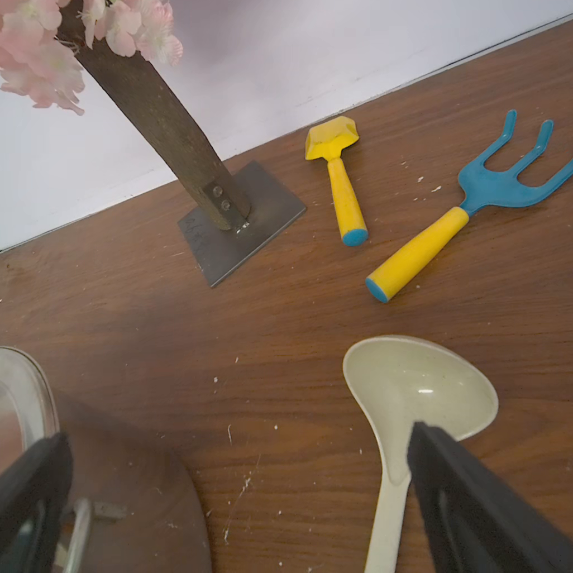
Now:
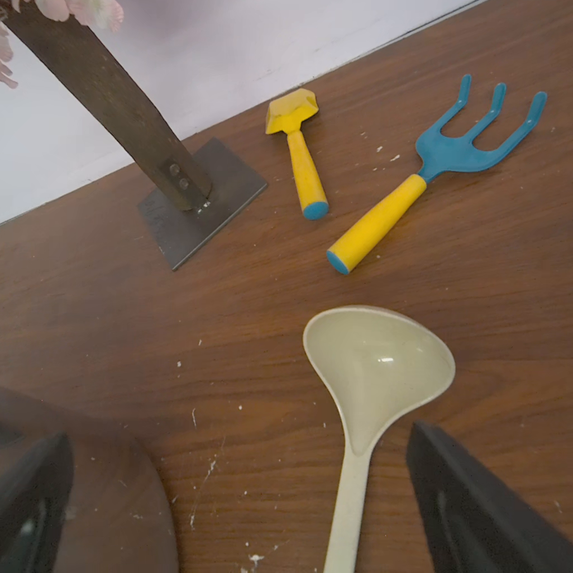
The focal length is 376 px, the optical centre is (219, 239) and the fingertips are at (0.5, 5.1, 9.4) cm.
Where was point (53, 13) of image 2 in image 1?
[121, 50]
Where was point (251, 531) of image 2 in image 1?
[285, 551]
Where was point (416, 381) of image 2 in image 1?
[456, 414]
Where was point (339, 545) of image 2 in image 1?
[375, 572]
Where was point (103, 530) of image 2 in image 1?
[138, 535]
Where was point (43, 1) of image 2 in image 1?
[113, 40]
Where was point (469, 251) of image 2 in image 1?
[513, 287]
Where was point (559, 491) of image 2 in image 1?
out of view
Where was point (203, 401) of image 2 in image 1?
[239, 418]
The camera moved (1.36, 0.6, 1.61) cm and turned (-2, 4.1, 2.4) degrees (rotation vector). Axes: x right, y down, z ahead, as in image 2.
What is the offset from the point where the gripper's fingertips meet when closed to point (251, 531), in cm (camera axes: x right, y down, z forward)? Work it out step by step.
Same point in image 1: (285, 551)
Lens distortion: small
Corrected for the turn = (285, 551) rotated by (2, -4.1, -2.4) degrees = (268, 524)
Parallax in x = 268 - 251 = 17 px
Pixels from centre = 268 - 219 = 49 px
Depth = (focal length * move right - pixels from centre * move ahead) / parallax = (376 * 1.36 - 49 * 1.61) / 17 = (511.36 - 78.89) / 17 = 432.47 / 17 = 25.4 cm
Right of the camera: about 2.1 cm
Down from the camera: about 18.4 cm
Offset = (right, down, depth) - fingertips = (2.1, 18.4, 25.4) - (0.5, 5.1, 9.4) = (1.6, 13.3, 16.0) cm
Between the fingers? no
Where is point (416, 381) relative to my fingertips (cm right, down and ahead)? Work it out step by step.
Same point in image 1: (456, 414)
Lens distortion: small
Corrected for the turn = (456, 414) rotated by (2, -4.1, -2.4) degrees = (423, 383)
Parallax in x = 423 - 416 = 7 px, too small to triangulate
Depth: about 24.6 cm
Right of the camera: about 12.9 cm
Down from the camera: about 8.7 cm
Offset = (right, down, depth) - fingertips = (12.9, 8.7, 24.6) - (0.5, 5.1, 9.4) = (12.4, 3.6, 15.2) cm
Between the fingers? no
